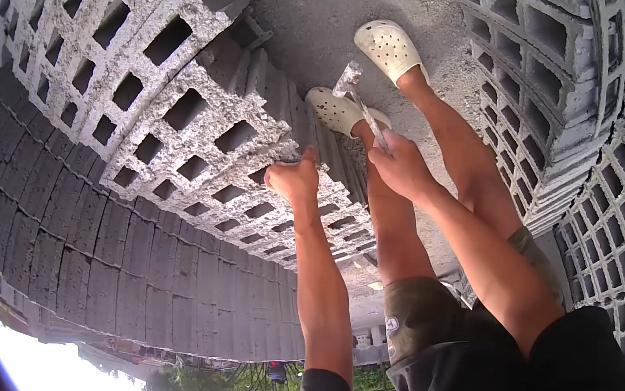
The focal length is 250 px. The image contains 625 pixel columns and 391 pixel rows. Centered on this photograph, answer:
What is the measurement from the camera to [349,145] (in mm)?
748

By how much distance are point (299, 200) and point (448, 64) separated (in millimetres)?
564

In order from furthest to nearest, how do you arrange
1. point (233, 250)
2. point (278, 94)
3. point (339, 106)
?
1. point (233, 250)
2. point (339, 106)
3. point (278, 94)

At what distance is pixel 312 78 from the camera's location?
58.0cm

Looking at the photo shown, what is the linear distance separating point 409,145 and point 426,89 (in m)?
0.289

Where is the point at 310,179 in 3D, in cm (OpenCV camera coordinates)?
(-0.4, -2.6, 39.5)

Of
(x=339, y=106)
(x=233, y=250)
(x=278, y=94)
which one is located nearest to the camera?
(x=278, y=94)

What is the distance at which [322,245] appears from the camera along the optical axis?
1.248ft

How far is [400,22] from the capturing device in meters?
0.455

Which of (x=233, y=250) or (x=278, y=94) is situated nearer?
(x=278, y=94)

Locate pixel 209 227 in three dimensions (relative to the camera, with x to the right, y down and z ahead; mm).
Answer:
(-277, 89, 621)

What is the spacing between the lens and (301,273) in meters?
0.367

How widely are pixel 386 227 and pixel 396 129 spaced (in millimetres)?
398

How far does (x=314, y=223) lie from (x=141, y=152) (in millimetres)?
343

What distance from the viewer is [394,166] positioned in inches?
12.33

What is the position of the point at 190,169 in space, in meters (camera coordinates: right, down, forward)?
(-0.254, -0.050, 0.465)

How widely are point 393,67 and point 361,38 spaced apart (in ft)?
0.334

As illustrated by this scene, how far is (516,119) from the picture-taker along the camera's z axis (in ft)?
1.380

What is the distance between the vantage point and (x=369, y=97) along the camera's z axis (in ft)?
2.090

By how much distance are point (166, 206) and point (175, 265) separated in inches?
12.32

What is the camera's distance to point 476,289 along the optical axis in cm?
24.1
